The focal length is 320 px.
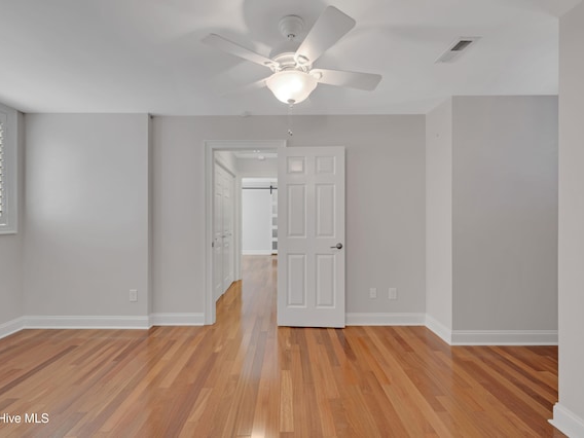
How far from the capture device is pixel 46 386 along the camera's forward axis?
244 centimetres

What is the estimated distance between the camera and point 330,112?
381 centimetres

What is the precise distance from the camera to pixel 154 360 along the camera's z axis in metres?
2.90

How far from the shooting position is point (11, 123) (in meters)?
3.56

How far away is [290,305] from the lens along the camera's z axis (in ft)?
12.7

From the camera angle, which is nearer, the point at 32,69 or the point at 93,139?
the point at 32,69

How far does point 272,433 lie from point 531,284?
297 cm

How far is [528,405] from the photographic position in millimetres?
2249

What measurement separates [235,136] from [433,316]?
10.2 ft

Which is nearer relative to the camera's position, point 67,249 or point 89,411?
point 89,411

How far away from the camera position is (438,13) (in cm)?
197

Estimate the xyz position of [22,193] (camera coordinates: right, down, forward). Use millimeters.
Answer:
(-3129, -291, 3699)

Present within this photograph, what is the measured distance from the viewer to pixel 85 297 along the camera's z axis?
3748 millimetres

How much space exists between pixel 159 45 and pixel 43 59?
985 millimetres

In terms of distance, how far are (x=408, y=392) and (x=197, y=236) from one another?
8.82 feet

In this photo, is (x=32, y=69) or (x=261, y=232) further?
(x=261, y=232)

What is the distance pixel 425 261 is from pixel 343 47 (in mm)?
2651

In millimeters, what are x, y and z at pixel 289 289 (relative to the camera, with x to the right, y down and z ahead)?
(-33, 844, 3887)

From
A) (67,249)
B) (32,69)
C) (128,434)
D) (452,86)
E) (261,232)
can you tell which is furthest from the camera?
(261,232)

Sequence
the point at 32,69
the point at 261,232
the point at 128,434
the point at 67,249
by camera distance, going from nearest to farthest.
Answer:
the point at 128,434 < the point at 32,69 < the point at 67,249 < the point at 261,232

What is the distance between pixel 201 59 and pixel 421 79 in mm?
1904

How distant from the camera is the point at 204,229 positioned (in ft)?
12.7

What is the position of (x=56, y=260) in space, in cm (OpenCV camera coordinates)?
(-276, 49, 374)
